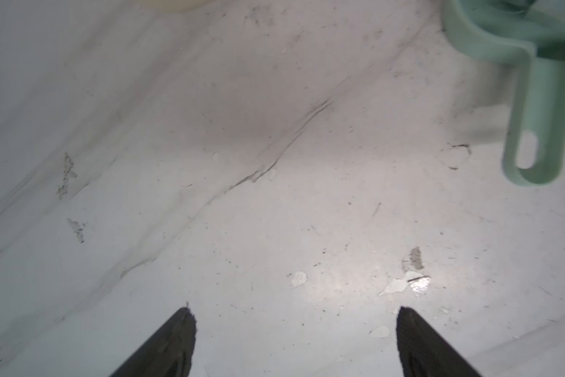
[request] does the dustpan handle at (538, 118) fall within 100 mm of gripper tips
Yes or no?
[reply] no
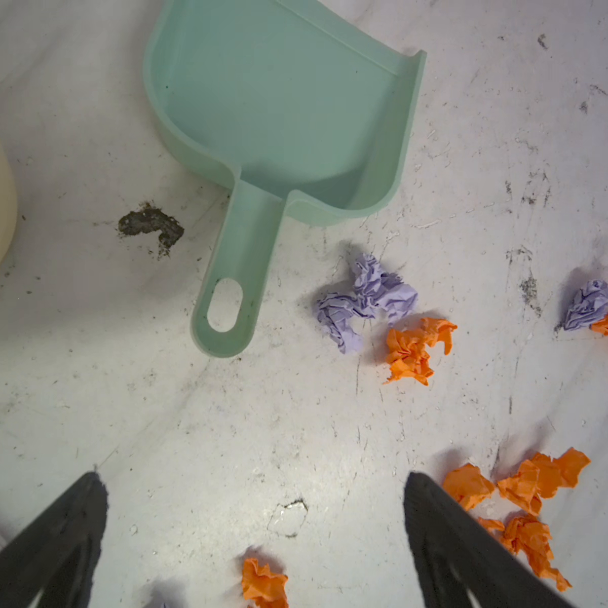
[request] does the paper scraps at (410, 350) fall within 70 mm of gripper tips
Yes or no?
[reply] no
